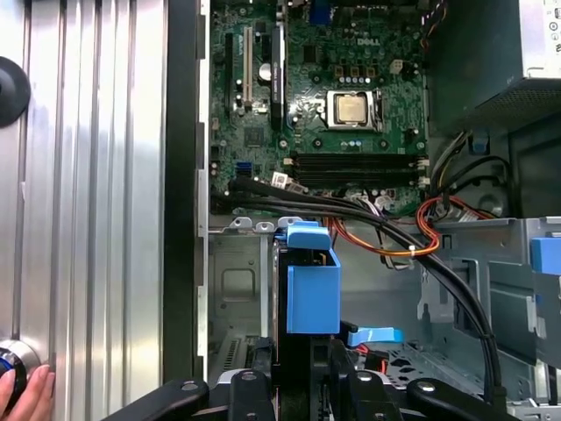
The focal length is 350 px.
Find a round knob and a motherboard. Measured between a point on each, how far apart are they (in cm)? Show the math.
Round knob: pixel (18, 357), depth: about 35.8 cm
Motherboard: pixel (318, 88), depth: about 39.1 cm
Gap across the image: about 43.0 cm
Depth gap = 39.1 - 35.8 = 3.3 cm
Straight-line distance = sqrt(gap across the image^2 + depth gap^2) = sqrt(43.0^2 + 3.3^2) = 43.1 cm
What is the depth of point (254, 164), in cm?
38.0
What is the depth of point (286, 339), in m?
0.132
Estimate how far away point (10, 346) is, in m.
0.360
